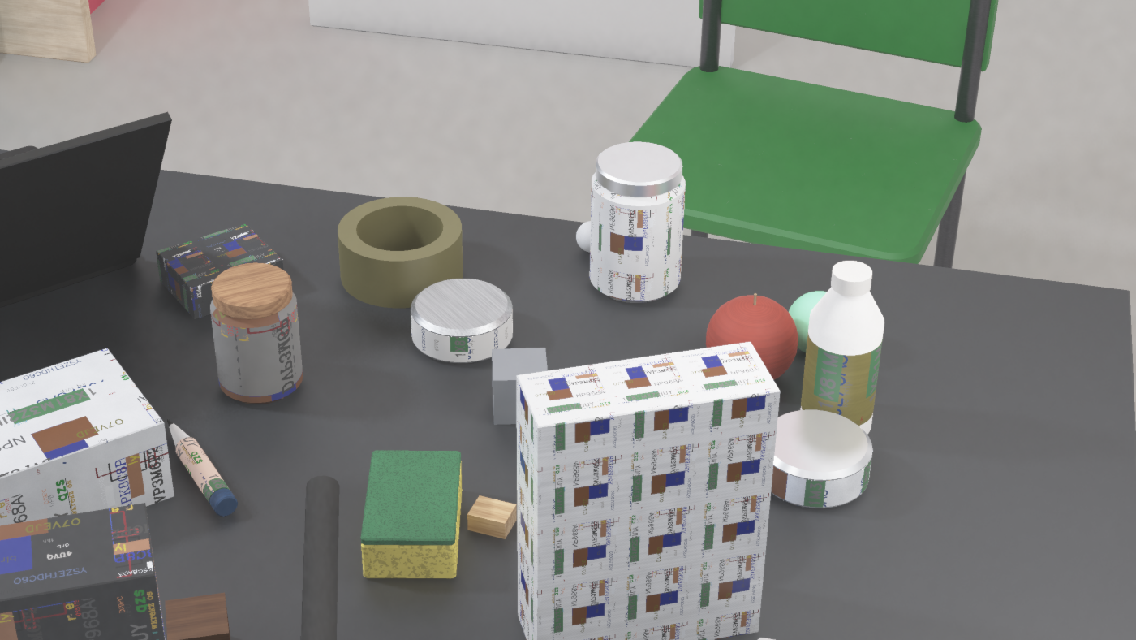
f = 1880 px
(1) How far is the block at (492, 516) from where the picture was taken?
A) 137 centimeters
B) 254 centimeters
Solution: A) 137 centimeters
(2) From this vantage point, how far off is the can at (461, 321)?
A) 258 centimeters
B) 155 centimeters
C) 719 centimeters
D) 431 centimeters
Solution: B) 155 centimeters
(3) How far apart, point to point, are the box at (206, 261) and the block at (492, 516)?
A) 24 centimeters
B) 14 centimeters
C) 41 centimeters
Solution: C) 41 centimeters
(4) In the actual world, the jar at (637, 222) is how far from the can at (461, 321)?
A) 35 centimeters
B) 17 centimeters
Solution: B) 17 centimeters
